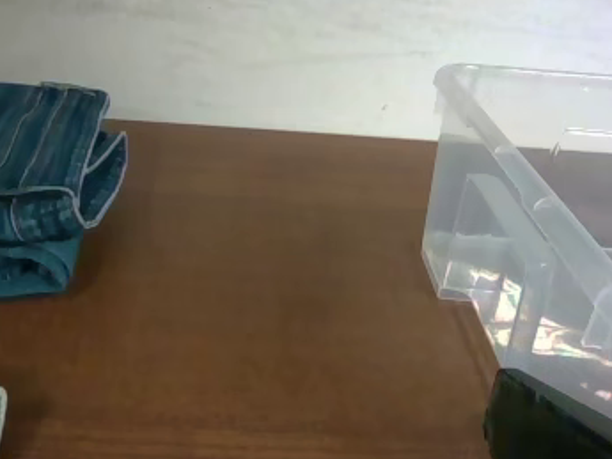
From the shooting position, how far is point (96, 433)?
0.28 m

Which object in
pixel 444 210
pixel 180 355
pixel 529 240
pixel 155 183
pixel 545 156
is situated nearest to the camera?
pixel 529 240

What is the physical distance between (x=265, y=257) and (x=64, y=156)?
16.2 centimetres

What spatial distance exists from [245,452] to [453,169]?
8.69 inches

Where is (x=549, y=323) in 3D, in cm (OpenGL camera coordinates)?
(10.2, -4.0, -26.7)

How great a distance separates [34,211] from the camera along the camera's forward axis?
33.1cm

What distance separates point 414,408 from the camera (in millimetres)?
328

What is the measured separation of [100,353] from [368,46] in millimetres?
407

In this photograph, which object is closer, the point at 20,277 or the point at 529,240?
the point at 529,240

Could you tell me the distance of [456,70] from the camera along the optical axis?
407 mm

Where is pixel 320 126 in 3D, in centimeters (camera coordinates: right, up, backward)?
(1.3, 11.1, -62.7)

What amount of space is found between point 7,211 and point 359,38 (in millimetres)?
388

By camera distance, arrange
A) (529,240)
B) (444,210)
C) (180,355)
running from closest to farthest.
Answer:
(529,240) < (180,355) < (444,210)

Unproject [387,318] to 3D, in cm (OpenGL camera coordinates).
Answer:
(5.0, -5.7, -38.9)

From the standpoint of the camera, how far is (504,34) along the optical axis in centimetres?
59.0

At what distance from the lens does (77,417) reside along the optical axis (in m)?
0.28

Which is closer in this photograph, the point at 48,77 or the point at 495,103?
the point at 495,103

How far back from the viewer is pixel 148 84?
586 millimetres

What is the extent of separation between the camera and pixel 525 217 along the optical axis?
0.28 metres

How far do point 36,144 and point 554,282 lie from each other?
1.122ft

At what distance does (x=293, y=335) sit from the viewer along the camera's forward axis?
36.1 cm

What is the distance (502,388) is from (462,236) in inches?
11.59

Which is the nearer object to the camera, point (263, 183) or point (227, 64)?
point (263, 183)
